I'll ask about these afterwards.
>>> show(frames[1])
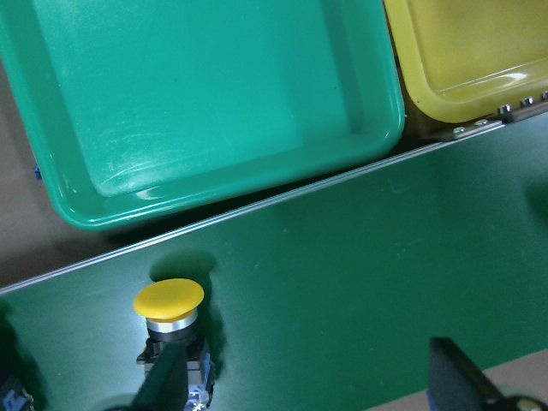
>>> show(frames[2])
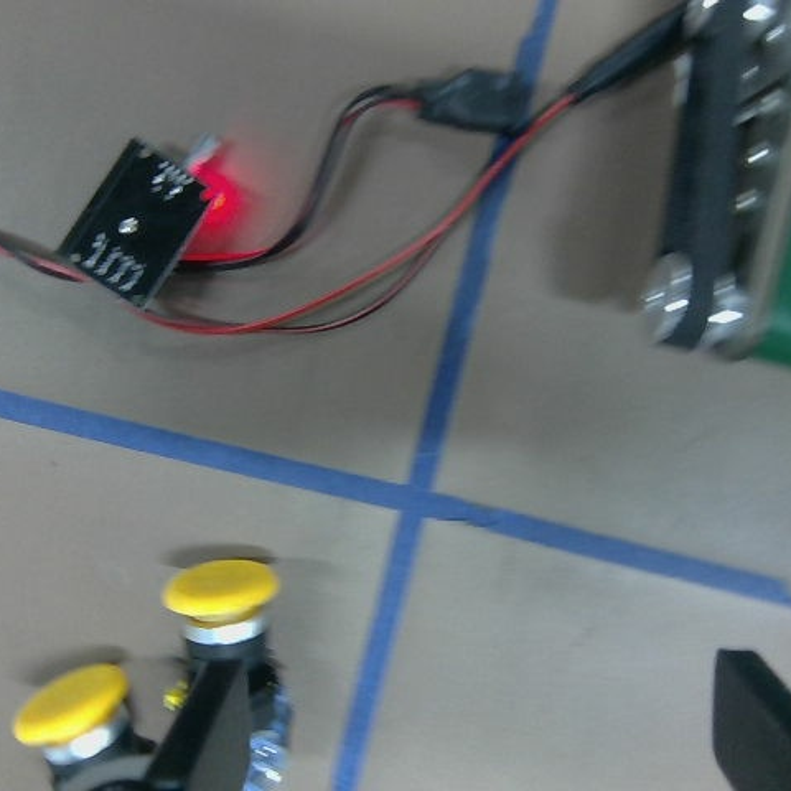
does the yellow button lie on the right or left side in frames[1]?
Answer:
left
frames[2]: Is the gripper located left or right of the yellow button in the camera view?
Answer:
right
